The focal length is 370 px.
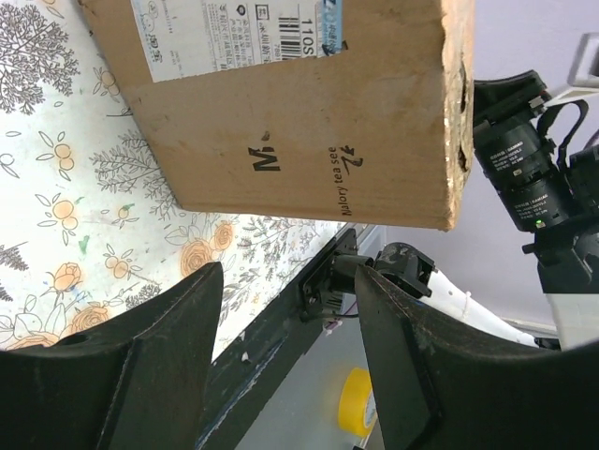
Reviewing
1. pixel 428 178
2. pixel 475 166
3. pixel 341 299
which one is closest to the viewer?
pixel 428 178

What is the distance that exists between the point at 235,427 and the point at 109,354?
0.41 m

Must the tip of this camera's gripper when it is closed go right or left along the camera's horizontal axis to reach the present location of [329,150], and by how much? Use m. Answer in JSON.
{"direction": "right", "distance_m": 0.023}

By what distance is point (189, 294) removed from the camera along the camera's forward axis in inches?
4.19

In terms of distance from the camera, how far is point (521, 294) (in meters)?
0.75

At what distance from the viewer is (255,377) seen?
43.7 cm

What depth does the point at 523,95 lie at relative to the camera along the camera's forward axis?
32.4cm

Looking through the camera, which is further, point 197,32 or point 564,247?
point 564,247

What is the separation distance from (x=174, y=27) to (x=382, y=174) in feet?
0.47

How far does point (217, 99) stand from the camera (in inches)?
8.79

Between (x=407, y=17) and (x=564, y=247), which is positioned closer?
(x=407, y=17)

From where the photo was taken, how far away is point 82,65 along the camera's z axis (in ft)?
0.77

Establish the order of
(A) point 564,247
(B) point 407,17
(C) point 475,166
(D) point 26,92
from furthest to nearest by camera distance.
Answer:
(C) point 475,166
(A) point 564,247
(D) point 26,92
(B) point 407,17

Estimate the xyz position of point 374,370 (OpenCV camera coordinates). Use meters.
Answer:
(0.026, 0.045, 0.115)

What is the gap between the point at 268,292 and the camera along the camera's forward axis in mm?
447

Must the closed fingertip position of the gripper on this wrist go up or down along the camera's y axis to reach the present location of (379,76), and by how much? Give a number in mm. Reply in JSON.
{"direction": "up", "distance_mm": 88}

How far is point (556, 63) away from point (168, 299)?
702 millimetres

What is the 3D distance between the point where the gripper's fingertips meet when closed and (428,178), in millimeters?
93

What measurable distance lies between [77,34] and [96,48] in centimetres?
1.3

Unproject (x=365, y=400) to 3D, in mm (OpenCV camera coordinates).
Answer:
(137, 322, 683)

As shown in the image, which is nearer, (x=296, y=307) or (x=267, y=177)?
(x=267, y=177)

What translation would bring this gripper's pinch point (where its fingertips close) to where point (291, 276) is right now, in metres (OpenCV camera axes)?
(0.001, 0.046, 0.344)

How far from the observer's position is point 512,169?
350mm

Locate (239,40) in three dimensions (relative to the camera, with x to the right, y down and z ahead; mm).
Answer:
(-28, -99, 193)

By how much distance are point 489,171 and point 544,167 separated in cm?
4.6

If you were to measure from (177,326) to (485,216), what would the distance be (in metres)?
0.75

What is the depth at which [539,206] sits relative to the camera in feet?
1.18
